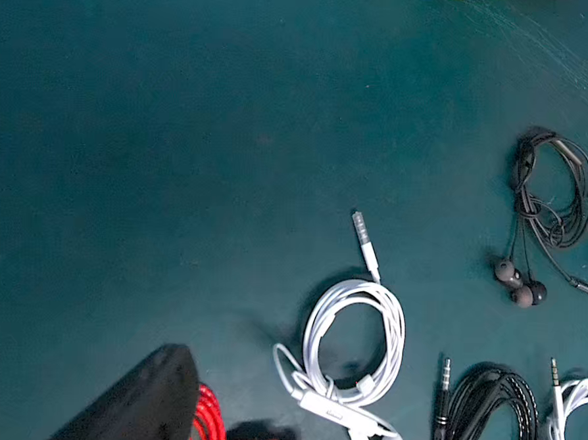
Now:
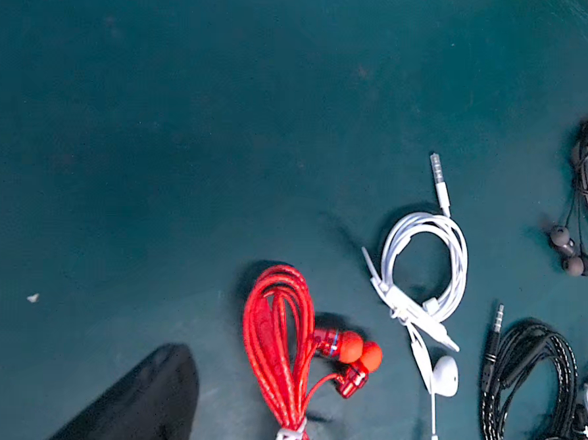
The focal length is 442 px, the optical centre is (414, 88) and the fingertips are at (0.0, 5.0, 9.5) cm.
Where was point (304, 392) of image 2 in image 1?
out of view
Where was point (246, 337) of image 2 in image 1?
out of view
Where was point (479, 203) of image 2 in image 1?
[413, 254]
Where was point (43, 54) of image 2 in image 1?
out of view
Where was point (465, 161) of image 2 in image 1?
[394, 211]
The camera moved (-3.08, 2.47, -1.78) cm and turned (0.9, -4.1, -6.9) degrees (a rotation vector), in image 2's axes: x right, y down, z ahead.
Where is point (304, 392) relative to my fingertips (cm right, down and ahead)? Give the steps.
In image 1: out of view, so can't triangulate
Depth ≈ 17.2 cm
Right of the camera ≈ -4.3 cm
Down from the camera ≈ 11.1 cm
Offset = (right, down, depth) - fingertips = (-4.3, 11.1, 17.2) - (0.0, 5.0, 9.5) = (-4.3, 6.1, 7.7) cm
Is that point where the fingertips would close? no
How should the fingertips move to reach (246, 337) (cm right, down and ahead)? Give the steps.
In image 1: out of view, so can't triangulate
Depth ≈ 16.7 cm
Right of the camera ≈ -6.4 cm
Down from the camera ≈ 8.8 cm
Offset = (right, down, depth) - fingertips = (-6.4, 8.8, 16.7) - (0.0, 5.0, 9.5) = (-6.4, 3.8, 7.2) cm
Is that point where the fingertips would close? no
